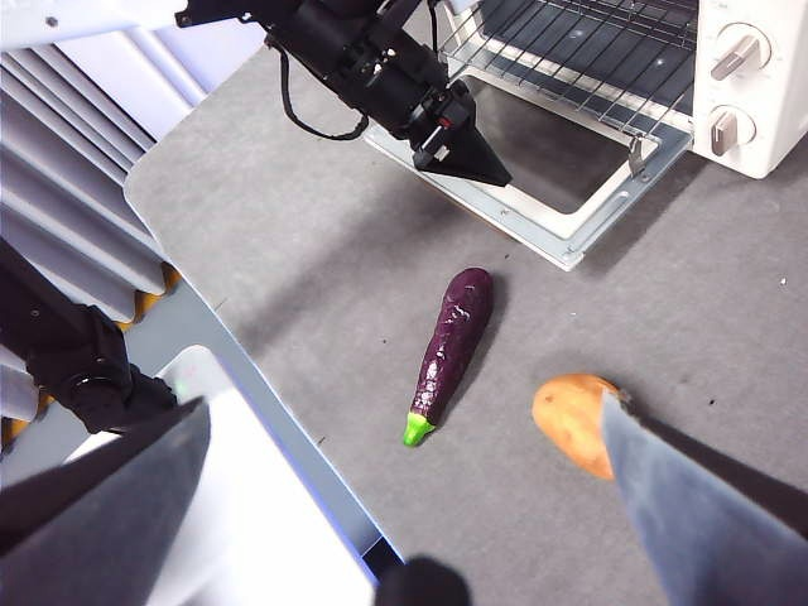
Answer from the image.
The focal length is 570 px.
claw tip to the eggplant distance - 36 cm
